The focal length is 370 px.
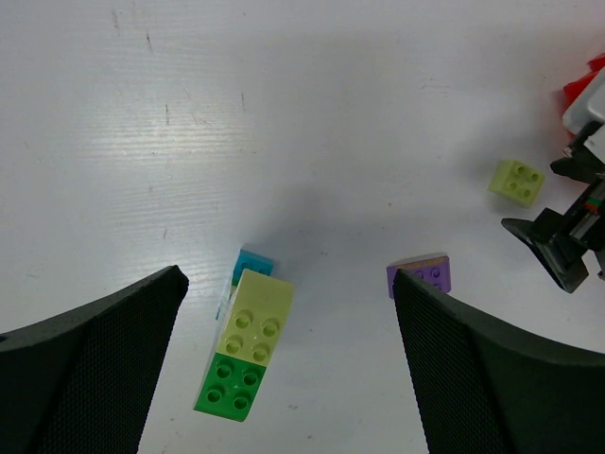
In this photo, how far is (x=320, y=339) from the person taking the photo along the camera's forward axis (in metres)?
0.359

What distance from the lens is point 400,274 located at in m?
0.143

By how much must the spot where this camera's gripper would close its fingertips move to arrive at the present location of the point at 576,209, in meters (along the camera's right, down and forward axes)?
(0.166, -0.029, 0.064)

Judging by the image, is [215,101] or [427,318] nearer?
[427,318]

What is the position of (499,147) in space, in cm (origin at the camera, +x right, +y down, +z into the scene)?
(18.9, -7.8, 34.9)

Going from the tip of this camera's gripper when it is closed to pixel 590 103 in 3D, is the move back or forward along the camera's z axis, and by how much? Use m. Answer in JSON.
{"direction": "forward", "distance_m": 0.025}

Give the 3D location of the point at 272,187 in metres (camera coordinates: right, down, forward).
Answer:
(-0.025, -0.037, 0.327)

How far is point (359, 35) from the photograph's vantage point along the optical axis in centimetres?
31.4

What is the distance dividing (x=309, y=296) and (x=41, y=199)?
0.245 m

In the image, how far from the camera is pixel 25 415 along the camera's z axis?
0.064 metres

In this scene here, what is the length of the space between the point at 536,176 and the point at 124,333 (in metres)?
0.370

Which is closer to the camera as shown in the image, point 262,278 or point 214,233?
point 262,278

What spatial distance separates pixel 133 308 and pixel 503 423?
0.316 ft

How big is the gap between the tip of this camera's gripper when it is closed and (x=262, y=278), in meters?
0.075

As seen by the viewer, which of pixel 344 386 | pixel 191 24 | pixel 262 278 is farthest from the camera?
pixel 344 386

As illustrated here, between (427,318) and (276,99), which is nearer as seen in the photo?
(427,318)

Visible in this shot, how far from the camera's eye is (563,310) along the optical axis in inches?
15.37

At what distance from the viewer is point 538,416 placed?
63mm

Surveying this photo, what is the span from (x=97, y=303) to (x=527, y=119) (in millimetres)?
386

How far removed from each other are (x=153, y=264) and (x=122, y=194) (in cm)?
6.6

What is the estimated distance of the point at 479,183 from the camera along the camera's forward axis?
0.352 metres

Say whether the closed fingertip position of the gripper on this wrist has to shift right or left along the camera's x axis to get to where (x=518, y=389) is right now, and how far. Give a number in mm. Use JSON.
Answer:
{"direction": "right", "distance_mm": 46}

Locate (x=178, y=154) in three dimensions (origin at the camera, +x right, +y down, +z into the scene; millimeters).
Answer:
(-104, -63, 312)

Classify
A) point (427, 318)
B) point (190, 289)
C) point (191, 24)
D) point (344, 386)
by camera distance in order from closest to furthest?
1. point (427, 318)
2. point (191, 24)
3. point (190, 289)
4. point (344, 386)

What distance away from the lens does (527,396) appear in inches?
2.54

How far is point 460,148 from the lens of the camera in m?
0.344

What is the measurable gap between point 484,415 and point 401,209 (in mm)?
279
